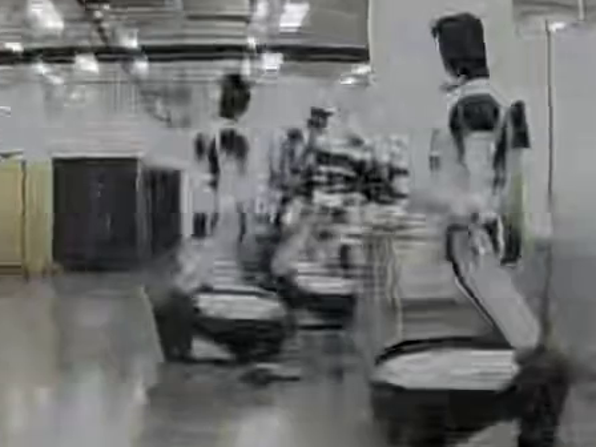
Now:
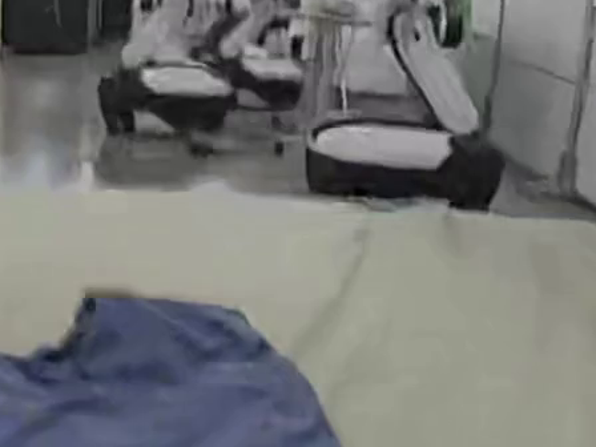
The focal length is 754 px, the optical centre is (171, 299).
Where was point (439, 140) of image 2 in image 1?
[505, 359]
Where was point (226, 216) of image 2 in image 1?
out of view
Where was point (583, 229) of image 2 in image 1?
out of view
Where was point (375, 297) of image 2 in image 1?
out of view
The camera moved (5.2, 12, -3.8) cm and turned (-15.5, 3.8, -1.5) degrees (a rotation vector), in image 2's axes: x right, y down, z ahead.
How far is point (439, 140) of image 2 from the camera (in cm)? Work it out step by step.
In image 1: (505, 359)
Lens distortion: too large to triangulate
Depth ≈ 250.5 cm
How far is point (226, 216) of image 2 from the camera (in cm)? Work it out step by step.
In image 1: out of view, so can't triangulate
Depth ≈ 107.2 cm
